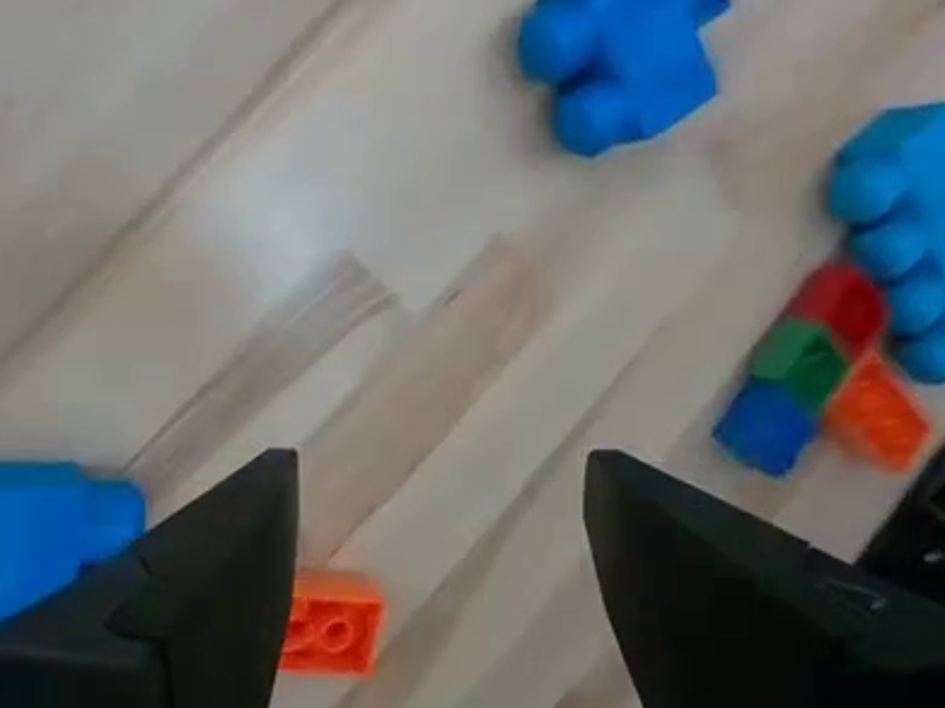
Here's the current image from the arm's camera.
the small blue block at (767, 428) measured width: 4 cm
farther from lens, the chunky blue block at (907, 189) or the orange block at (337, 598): the chunky blue block
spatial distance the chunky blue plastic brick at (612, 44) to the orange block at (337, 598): 22 cm
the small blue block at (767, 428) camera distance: 35 cm
